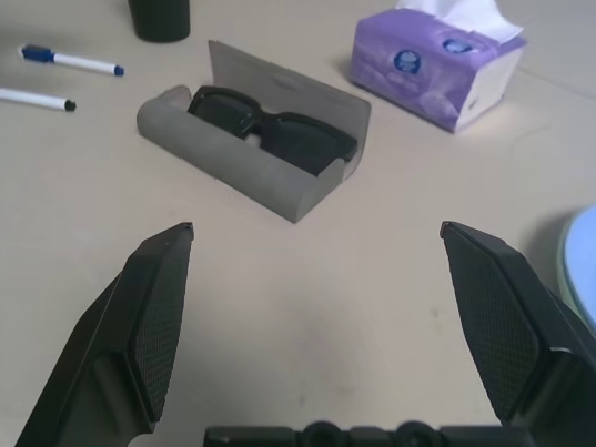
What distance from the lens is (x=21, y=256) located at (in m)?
0.259

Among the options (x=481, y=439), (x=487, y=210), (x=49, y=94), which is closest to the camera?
(x=481, y=439)

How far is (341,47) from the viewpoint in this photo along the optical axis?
50.7 centimetres

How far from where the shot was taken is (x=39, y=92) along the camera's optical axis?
38.9 cm

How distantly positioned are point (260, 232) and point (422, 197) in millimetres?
125

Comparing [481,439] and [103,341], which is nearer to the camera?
[481,439]

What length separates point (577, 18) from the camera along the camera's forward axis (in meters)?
0.631

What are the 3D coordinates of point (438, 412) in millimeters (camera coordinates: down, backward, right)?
(91, -215, 68)

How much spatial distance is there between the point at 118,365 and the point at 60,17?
0.576m

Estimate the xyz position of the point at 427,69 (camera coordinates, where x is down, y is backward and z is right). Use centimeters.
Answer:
(-13.2, -37.4, 11.1)

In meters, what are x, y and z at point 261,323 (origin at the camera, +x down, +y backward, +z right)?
(0.055, -0.242, -0.020)

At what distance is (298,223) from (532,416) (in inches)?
8.67

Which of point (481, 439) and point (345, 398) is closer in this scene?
point (481, 439)

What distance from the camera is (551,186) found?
348 mm

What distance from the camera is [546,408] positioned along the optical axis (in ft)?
0.270

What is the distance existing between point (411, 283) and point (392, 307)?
0.023m

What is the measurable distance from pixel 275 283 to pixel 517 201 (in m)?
0.198

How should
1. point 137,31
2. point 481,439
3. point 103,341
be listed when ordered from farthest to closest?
point 137,31 > point 103,341 > point 481,439

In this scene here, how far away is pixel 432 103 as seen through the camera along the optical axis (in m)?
0.387

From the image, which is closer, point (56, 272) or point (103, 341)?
point (103, 341)

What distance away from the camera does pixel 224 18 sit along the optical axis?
54.7 cm

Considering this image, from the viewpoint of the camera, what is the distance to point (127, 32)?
1.624ft

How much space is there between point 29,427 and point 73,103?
36.6 centimetres
